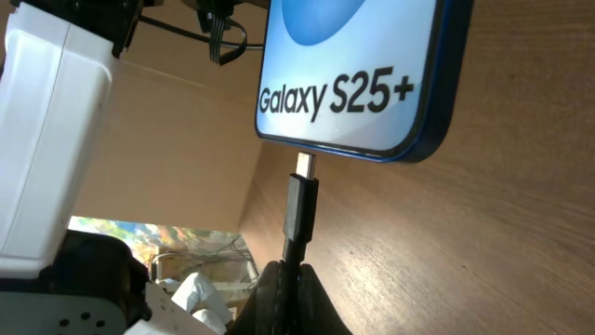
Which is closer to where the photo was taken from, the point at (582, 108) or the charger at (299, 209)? The charger at (299, 209)
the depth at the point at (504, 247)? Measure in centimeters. 29.2 cm
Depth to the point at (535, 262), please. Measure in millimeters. 268 mm
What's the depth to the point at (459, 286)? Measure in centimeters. 32.2 cm
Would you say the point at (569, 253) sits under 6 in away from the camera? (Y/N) N
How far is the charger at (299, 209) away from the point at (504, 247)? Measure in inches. 11.6 in
